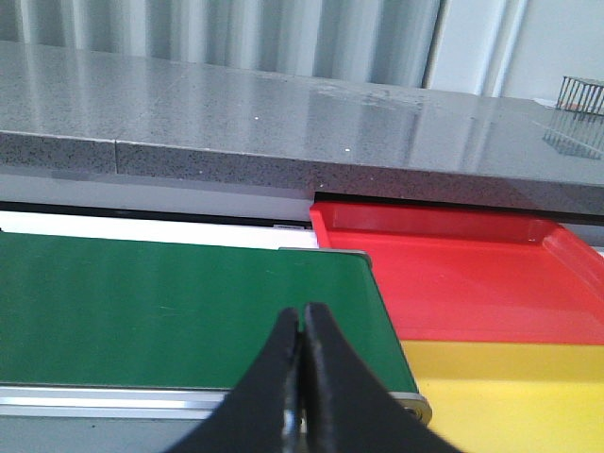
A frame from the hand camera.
So is the shallow red plastic tray @ (453, 275) closer to the fingertips, or the yellow plastic tray @ (510, 393)?
the yellow plastic tray

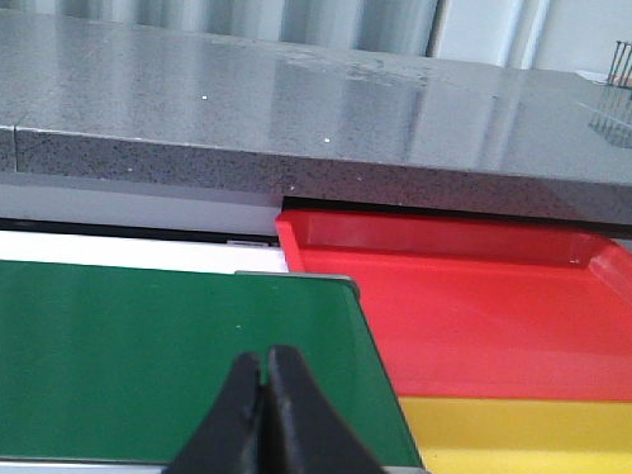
So is the yellow tray @ (550, 472) closer to the fingertips, or the red tray @ (493, 307)?
the yellow tray

